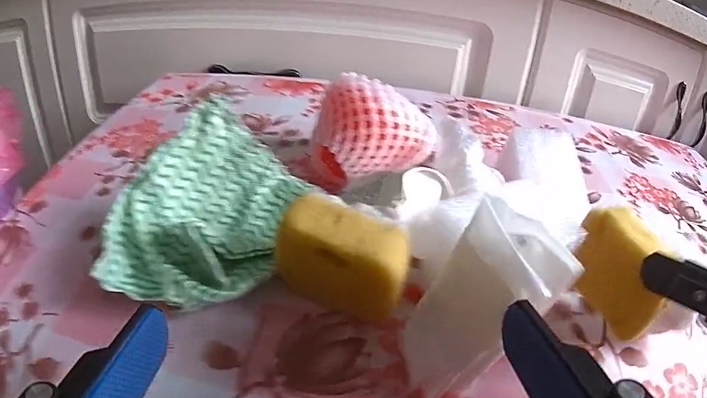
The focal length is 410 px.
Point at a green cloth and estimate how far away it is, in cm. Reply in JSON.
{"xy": [191, 230], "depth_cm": 19.2}
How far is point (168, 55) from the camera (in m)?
0.53
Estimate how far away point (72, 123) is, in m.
0.62
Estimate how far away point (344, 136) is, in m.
0.28
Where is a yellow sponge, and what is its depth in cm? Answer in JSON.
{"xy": [338, 258], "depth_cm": 18.5}
